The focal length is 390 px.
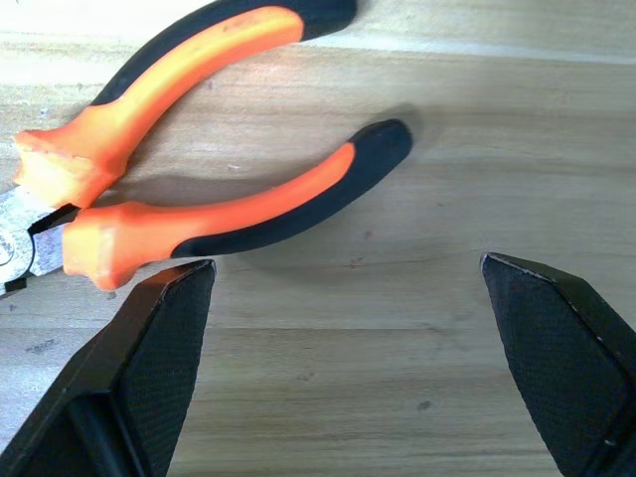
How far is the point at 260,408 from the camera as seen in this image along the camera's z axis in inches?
4.83

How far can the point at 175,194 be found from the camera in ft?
0.351

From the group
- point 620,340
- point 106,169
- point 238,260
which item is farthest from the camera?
point 238,260

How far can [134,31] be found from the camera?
100 millimetres

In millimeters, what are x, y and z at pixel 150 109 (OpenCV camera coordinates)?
(-40, -32, 96)

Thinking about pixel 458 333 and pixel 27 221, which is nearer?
pixel 27 221

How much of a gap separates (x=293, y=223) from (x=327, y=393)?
0.191 feet

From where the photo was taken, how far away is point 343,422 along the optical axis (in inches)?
4.96

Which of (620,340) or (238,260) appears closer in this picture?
(620,340)

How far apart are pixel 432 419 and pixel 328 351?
0.043m

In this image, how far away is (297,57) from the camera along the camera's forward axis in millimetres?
105

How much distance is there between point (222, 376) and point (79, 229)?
0.059 meters

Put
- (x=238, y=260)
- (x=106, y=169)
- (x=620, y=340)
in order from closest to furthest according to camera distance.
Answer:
(x=620, y=340) → (x=106, y=169) → (x=238, y=260)

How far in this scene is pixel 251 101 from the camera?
10.6 cm

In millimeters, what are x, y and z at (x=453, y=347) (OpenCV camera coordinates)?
(45, 35, 124)

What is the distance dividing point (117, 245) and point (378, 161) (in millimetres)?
69

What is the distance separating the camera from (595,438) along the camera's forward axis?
0.063 meters

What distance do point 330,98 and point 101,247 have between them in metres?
0.071

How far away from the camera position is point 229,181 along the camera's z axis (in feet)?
0.355

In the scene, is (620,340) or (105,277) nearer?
(620,340)

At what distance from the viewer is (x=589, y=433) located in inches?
2.52

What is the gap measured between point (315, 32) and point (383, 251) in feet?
0.207

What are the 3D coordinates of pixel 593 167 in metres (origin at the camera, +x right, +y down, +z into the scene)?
(0.085, -0.021, 0.117)
